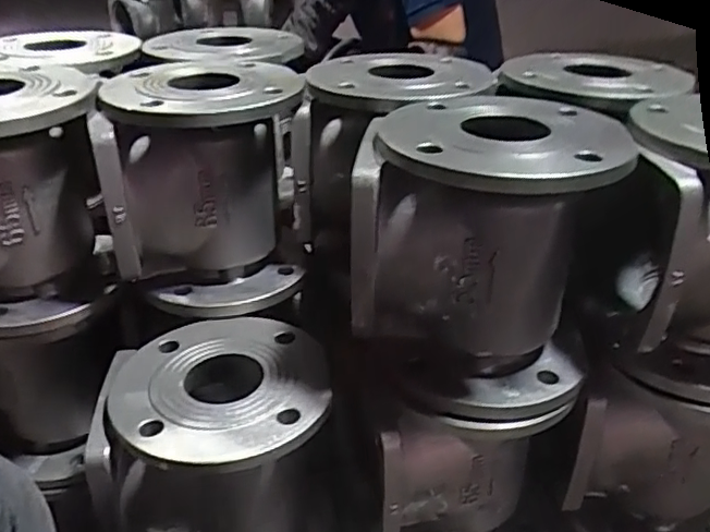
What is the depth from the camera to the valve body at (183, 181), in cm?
60.2
